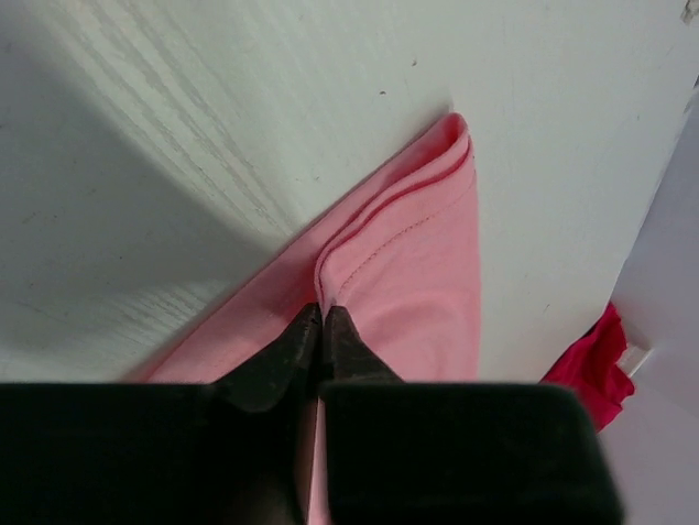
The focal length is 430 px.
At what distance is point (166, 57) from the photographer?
8.9 centimetres

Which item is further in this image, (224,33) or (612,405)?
(612,405)

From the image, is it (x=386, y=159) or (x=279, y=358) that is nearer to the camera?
(x=279, y=358)

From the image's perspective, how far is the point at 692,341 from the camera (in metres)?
0.701

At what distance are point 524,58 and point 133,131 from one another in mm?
149

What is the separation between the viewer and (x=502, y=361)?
436mm

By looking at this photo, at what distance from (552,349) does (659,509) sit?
0.533 metres

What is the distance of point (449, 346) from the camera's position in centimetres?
26.7

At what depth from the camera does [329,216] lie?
0.476ft

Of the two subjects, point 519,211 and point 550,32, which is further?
point 519,211

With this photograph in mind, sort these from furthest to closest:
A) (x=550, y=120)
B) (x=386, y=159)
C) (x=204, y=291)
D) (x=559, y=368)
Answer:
1. (x=559, y=368)
2. (x=550, y=120)
3. (x=386, y=159)
4. (x=204, y=291)

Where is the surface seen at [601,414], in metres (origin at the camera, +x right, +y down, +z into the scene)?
(0.408, 0.246, 0.698)

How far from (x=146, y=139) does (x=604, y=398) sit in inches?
31.61

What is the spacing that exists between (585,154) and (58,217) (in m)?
0.281

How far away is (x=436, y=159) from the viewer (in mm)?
157

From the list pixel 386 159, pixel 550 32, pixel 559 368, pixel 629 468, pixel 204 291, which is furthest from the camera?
pixel 629 468

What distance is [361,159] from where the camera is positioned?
14.3 cm

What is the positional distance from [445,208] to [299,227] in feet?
0.222

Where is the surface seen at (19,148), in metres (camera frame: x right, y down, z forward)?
(-0.063, -0.022, 0.080)

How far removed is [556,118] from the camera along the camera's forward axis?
0.714 ft

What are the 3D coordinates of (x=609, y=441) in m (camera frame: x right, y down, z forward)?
(0.547, 0.378, 0.909)

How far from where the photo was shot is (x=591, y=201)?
13.20 inches

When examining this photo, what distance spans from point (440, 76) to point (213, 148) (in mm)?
82
